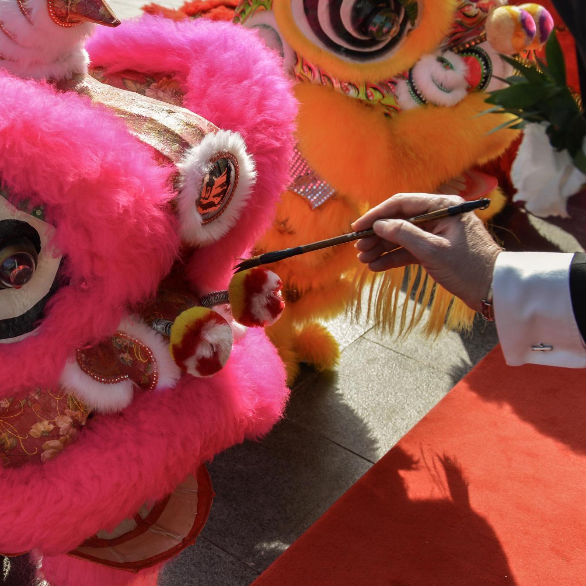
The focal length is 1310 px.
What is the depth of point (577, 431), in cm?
165.2
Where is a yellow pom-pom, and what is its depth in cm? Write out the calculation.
Pixel: (200, 341)
Edges: (198, 307), (202, 377)
Size in pixels = √((202 - 198)² + (377 - 307)²) = 70 px
Actual size ≈ 5.8 cm
Distance from the camera = focal length · actual size / size in pixels = 1310 · 5.8 / 70 = 108.5 cm
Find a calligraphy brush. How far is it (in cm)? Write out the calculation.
Pixel: (357, 236)
Edges: (235, 266), (490, 201)
Size in pixels = √((490 - 235)² + (266 - 201)²) = 263 px
Actual size ≈ 23.7 cm
Distance from the camera = focal length · actual size / size in pixels = 1310 · 23.7 / 263 = 118.0 cm
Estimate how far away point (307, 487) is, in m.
1.532
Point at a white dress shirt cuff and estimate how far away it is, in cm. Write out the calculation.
Pixel: (537, 310)
Edges: (517, 251), (557, 367)
Size in pixels = √((557 - 517)² + (367 - 251)²) = 123 px
Actual size ≈ 10.0 cm
Distance from the camera = focal length · actual size / size in pixels = 1310 · 10.0 / 123 = 106.5 cm
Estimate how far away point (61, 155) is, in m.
1.007
